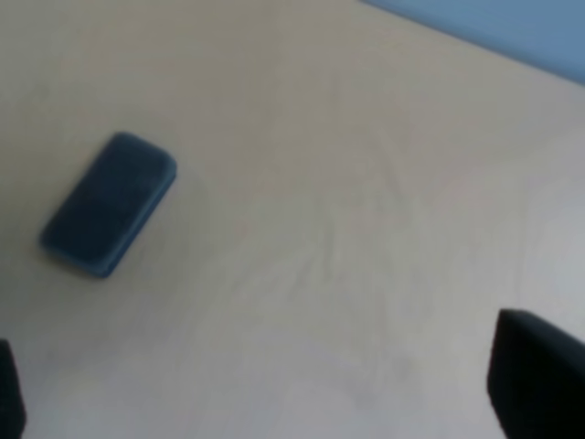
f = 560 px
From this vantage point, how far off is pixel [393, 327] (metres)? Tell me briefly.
Looks like 0.434 m.

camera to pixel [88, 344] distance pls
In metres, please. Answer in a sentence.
I'd estimate 0.397 m.

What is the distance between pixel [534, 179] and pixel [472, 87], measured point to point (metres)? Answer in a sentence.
They're about 0.104 m apart.

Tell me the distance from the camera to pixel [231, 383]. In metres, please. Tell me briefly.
Approximately 0.402 m.

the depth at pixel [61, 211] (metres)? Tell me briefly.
Depth: 0.404 m.

